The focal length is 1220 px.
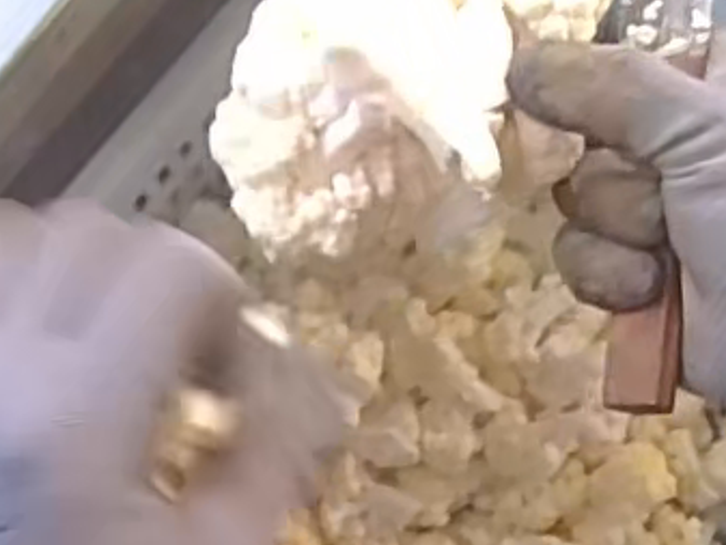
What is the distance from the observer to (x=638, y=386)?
0.329 m

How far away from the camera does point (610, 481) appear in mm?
573

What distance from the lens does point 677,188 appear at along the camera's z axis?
0.310 metres

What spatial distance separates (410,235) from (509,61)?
0.922 ft

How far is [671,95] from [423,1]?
6.8cm

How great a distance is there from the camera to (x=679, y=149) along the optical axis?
309 millimetres

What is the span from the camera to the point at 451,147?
30.8cm

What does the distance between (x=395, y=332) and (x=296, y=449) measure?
309 mm

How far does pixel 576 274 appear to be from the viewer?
339mm

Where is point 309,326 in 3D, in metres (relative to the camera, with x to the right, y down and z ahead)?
(-0.025, 0.026, 0.575)

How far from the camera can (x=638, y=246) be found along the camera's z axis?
329 mm

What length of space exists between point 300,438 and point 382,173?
97mm

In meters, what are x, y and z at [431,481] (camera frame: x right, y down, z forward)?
(0.034, 0.101, 0.584)

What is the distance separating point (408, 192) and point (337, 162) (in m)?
0.030

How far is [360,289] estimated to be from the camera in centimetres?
60.1

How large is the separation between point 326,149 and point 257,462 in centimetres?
10.5

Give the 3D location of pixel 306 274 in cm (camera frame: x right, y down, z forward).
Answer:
(-2.8, 0.2, 61.1)

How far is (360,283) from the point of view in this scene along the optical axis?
604 mm
